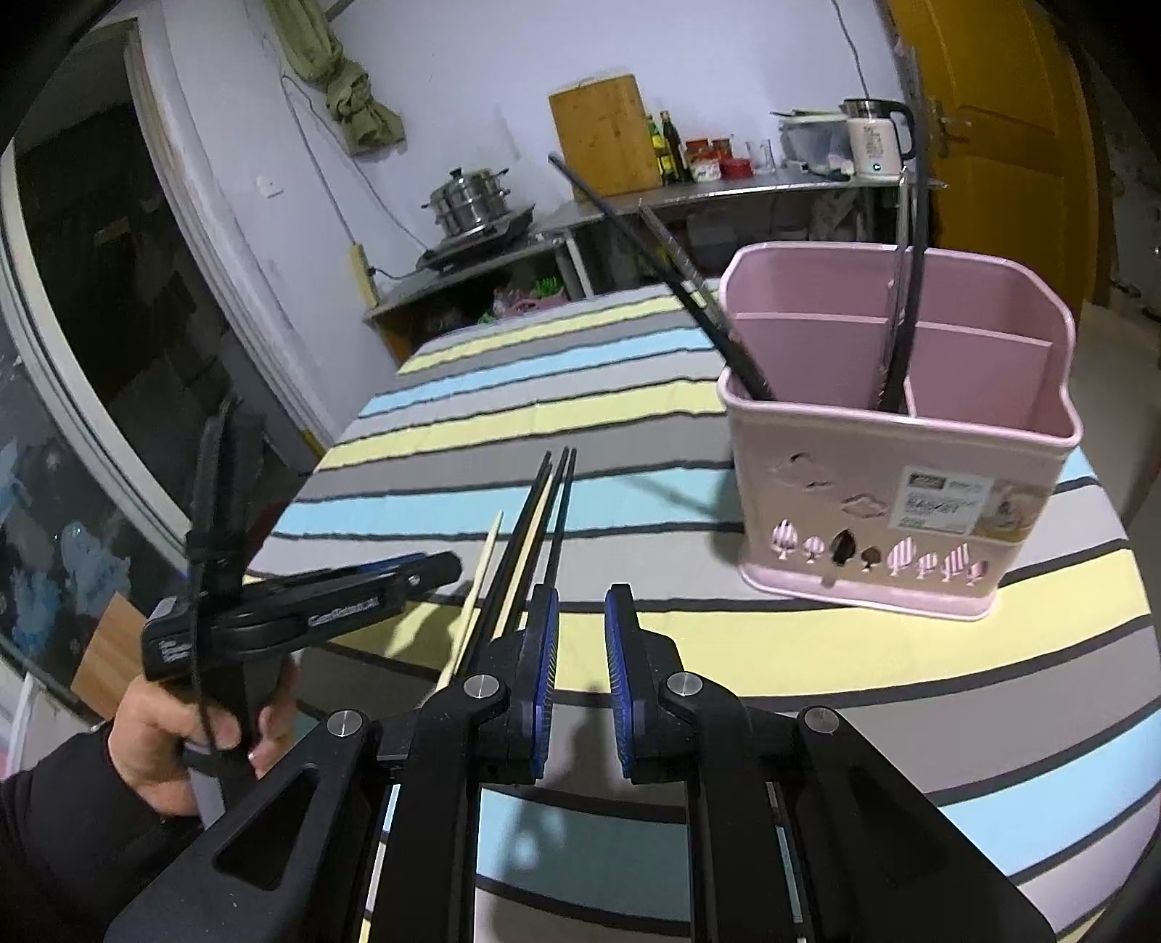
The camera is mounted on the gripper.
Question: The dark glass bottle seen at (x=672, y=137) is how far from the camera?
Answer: 1114 mm

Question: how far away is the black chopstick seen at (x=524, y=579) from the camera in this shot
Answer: 264 mm

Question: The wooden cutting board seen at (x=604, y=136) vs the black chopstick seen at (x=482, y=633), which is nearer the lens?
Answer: the black chopstick

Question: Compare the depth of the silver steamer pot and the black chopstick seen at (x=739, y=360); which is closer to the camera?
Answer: the black chopstick

